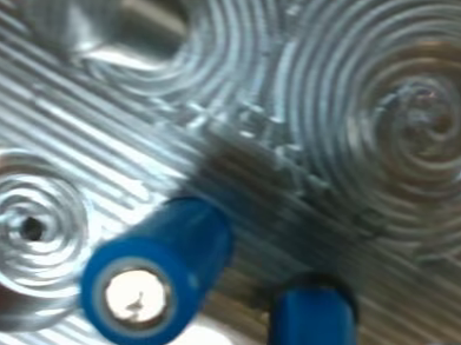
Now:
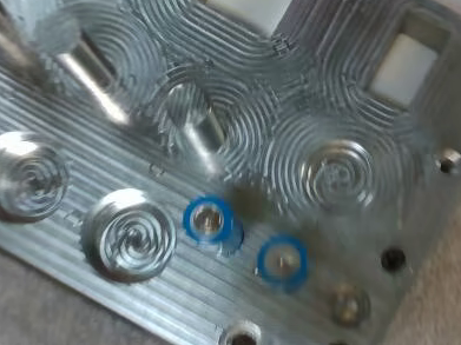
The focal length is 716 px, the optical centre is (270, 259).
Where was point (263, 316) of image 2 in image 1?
out of view
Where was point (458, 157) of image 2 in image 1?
out of view
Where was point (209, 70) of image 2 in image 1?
out of view
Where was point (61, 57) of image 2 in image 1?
out of view
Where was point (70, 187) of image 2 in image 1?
out of view
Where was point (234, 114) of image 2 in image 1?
out of view
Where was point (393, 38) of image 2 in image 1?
out of view
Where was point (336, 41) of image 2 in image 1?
out of view
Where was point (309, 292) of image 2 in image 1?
out of view
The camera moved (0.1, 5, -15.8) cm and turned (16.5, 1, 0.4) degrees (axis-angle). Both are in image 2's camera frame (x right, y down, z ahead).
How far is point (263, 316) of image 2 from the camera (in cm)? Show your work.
Match in image 1: out of view, so can't triangulate
Estimated depth ≈ 30.1 cm
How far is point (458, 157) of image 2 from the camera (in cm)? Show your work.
Match in image 1: out of view, so can't triangulate
Estimated depth ≈ 30.3 cm
